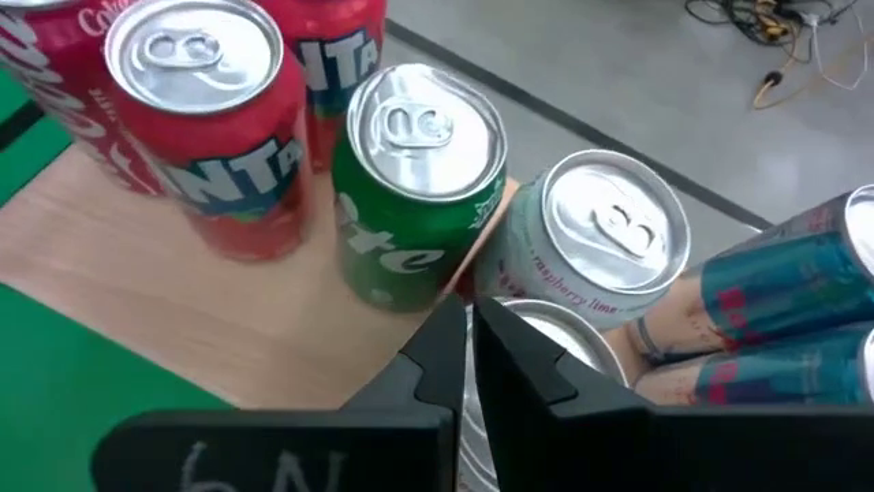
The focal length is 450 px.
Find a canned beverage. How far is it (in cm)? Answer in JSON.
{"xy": [417, 172], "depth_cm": 14.0}
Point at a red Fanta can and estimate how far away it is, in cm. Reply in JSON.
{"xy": [332, 29], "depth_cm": 17.4}
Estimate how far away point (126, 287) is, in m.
0.22
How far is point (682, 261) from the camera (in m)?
0.15
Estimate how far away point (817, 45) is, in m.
2.09
